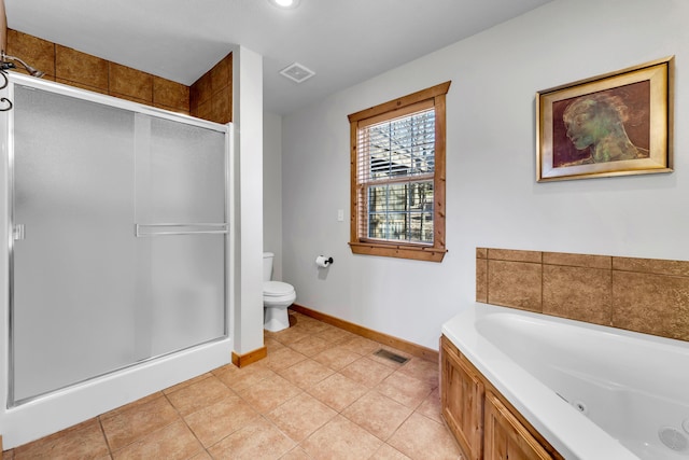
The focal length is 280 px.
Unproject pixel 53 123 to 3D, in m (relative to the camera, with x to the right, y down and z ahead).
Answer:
(-1.58, -0.58, 1.53)

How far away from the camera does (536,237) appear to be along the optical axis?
180 centimetres

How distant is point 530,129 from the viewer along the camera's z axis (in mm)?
1801

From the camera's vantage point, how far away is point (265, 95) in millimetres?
2994

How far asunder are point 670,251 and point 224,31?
2.98 metres

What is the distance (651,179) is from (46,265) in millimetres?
3203

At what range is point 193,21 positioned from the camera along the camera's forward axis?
74.7 inches

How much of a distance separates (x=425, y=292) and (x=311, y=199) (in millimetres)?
1647

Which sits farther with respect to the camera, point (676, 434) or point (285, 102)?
point (285, 102)

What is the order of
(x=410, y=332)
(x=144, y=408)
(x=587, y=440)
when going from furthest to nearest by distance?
(x=410, y=332) > (x=144, y=408) > (x=587, y=440)

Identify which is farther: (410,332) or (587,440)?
(410,332)

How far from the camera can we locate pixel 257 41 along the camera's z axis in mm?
2105

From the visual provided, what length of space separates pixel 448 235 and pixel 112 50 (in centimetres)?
303

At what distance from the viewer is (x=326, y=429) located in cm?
154

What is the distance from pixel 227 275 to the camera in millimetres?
2264

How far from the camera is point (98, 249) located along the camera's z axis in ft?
5.49

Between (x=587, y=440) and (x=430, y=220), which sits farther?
(x=430, y=220)

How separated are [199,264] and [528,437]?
83.9 inches

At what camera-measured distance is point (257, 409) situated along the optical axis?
66.9 inches

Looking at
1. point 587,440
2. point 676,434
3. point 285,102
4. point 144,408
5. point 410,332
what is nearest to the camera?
point 587,440

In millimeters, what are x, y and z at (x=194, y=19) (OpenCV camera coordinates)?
(-1006, -1406, 1886)

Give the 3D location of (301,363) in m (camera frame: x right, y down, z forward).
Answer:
(-0.34, 1.06, 2.24)

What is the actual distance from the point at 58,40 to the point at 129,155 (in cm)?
129
